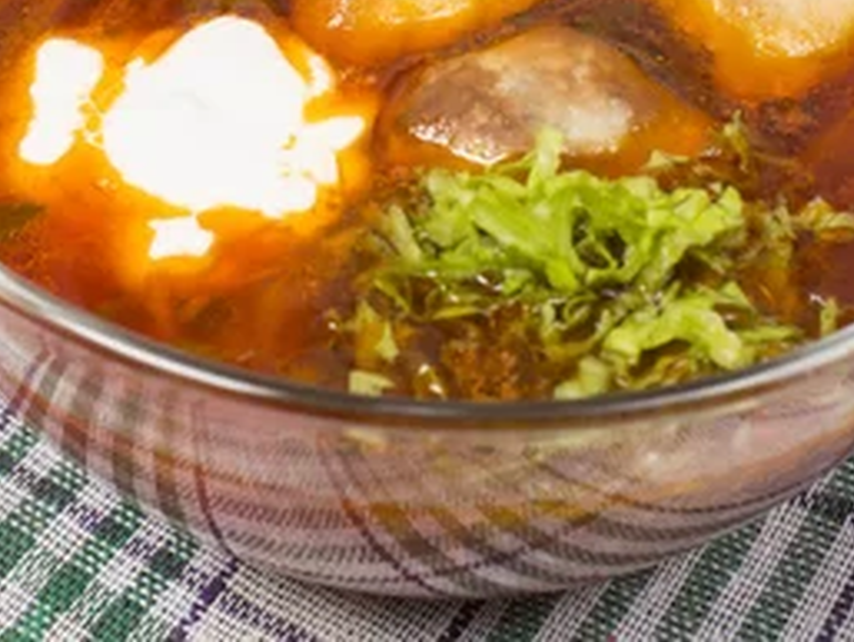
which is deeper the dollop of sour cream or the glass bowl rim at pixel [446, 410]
the dollop of sour cream

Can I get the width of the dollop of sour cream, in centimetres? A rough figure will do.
about 5 cm

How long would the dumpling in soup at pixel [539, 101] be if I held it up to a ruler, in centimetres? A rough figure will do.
about 5 cm

